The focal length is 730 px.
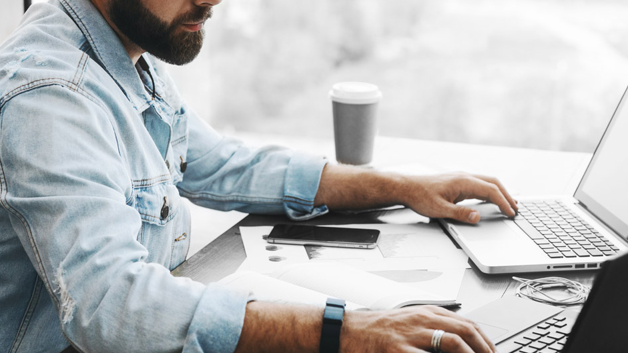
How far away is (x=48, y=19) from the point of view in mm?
977

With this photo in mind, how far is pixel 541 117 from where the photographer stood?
5657mm

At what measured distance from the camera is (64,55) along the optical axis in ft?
2.99

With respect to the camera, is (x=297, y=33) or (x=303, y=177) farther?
(x=297, y=33)

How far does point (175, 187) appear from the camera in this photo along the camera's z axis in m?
1.08

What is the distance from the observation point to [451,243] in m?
1.10

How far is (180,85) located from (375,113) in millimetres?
1308

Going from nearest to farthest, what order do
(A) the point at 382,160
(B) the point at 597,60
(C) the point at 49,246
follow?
(C) the point at 49,246
(A) the point at 382,160
(B) the point at 597,60

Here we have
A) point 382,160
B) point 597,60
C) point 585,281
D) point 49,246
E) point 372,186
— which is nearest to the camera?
point 49,246

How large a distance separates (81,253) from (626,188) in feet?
2.58

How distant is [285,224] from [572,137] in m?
4.89

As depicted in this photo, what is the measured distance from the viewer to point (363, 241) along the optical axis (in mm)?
1091

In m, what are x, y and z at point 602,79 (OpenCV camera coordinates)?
(2.12, -0.71, 5.42)

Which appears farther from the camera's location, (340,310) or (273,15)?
(273,15)

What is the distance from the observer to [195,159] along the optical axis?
128 centimetres

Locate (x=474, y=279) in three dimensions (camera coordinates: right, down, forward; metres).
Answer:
(0.21, 0.14, 0.98)

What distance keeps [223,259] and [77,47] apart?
35cm

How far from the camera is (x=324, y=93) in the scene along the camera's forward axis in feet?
20.7

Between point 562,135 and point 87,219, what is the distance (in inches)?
211

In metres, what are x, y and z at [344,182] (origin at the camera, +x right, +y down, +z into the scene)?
(0.05, 0.01, 1.22)

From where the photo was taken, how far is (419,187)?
1.19 metres

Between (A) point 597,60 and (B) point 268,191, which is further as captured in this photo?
(A) point 597,60

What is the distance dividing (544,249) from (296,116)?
17.5ft
